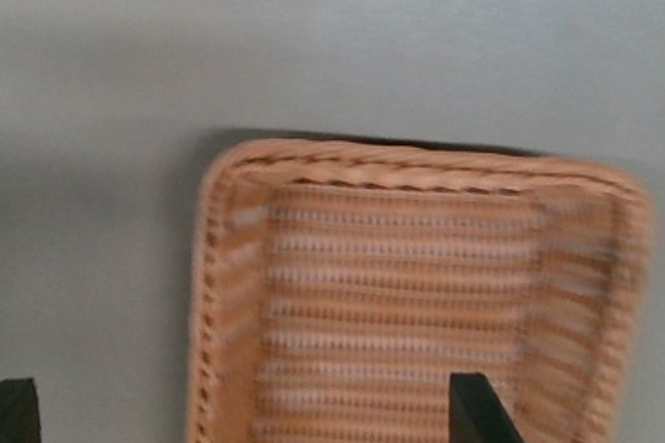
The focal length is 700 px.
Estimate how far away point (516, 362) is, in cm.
44.6
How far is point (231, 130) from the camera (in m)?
0.419
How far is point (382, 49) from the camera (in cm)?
41.2
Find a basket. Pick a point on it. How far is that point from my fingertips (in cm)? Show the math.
Where the fingertips would meet: at (244, 388), depth ≈ 16.4 cm
Basket: at (413, 348), depth ≈ 44.6 cm
Forward = object depth - fingertip depth = 44.6 - 16.4 = 28.2 cm
Right of the fingertips ≈ 8.9 cm
Down from the fingertips ≈ 7.8 cm
Distance = √(forward² + right² + down²) = √(28.2² + 8.9² + 7.8²) = 30.6 cm
